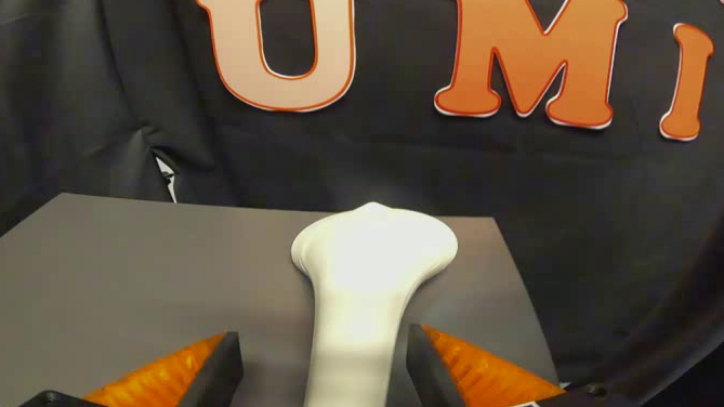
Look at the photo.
### The black cloth wall at pixel (37, 70) is how far from the camera?
[1] 163.4 centimeters
[2] 315.1 centimeters
[3] 44.0 centimeters
[4] 84.8 centimeters
[3]

### Could you estimate how far the flat grey tabletop at pixel (80, 275) is from the camera?
[1] 14.8 centimeters
[2] 10.0 centimeters
[3] 21.9 centimeters
[3]

### Give me the direct distance from the black cloth wall at pixel (37, 70) to the surface at (74, 118).
[1] 28.2 centimeters
[2] 16.2 centimeters
[2]

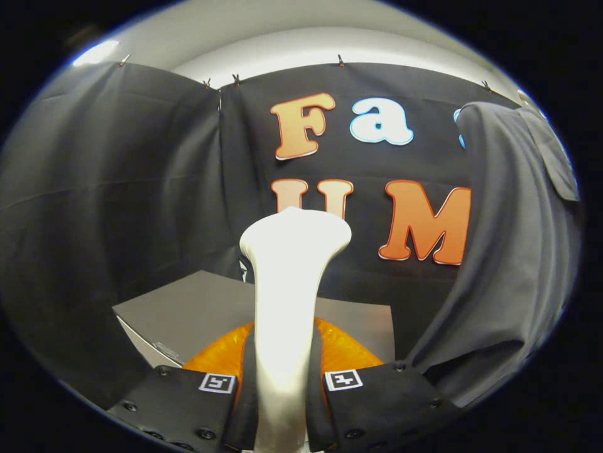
### The grey counter at pixel (189, 309) is how far from the camera?
[1] 22.3 centimeters
[2] 53.6 centimeters
[3] 34.5 centimeters
[3]

### Could you estimate how far the surface at (143, 307) is from the camera?
[1] 31.3 centimeters
[2] 17.7 centimeters
[3] 10.0 centimeters
[4] 5.7 centimeters
[1]

### Give me the direct distance from the grey counter at pixel (189, 309) to the surface at (391, 233).
[1] 66.9 centimeters
[2] 46.6 centimeters
[1]

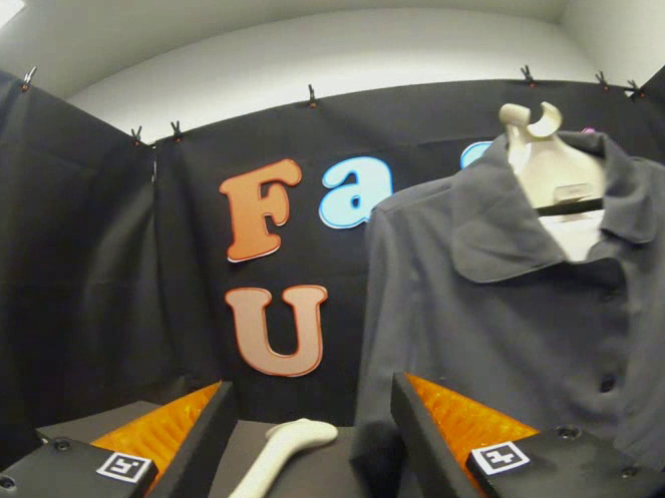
### The surface at (158, 208) is how far from the camera?
[1] 76.9 centimeters
[2] 157.4 centimeters
[3] 110.0 centimeters
[3]

### Could you estimate how far the dark grey collared shirt at pixel (537, 330) is from the camera?
[1] 38.0 centimeters
[2] 22.1 centimeters
[2]

### Give me the direct distance from the dark grey collared shirt at pixel (537, 330) to the surface at (191, 43).
[1] 137.1 centimeters
[2] 248.0 centimeters
[2]

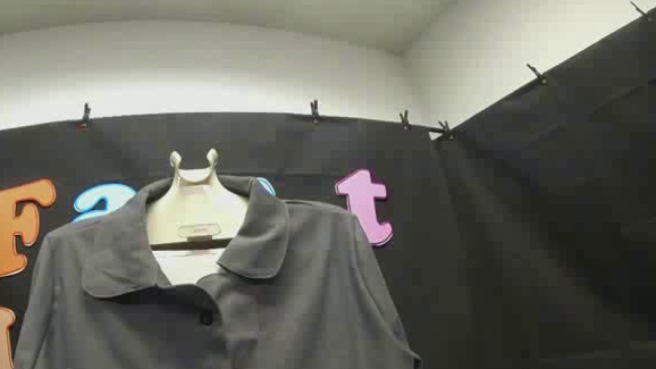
### The booth beneath white walls at pixel (134, 65) is how far from the camera?
[1] 155.8 centimeters
[2] 99.1 centimeters
[3] 63.1 centimeters
[4] 40.2 centimeters
[1]

### Could you estimate how far the surface at (265, 262) is from the camera?
[1] 37.6 centimeters
[2] 20.3 centimeters
[1]

### Give me the direct distance from the booth beneath white walls at pixel (134, 65) to the surface at (397, 158).
[1] 129.5 centimeters
[2] 268.6 centimeters
[3] 62.4 centimeters
[1]

